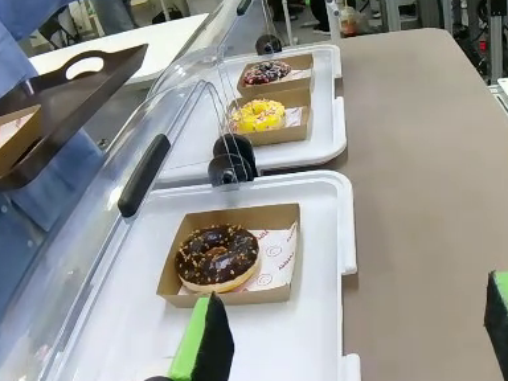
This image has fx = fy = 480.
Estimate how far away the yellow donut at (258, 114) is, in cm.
77.3
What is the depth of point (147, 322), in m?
0.465
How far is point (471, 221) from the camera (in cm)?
52.4
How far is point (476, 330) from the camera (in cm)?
40.0
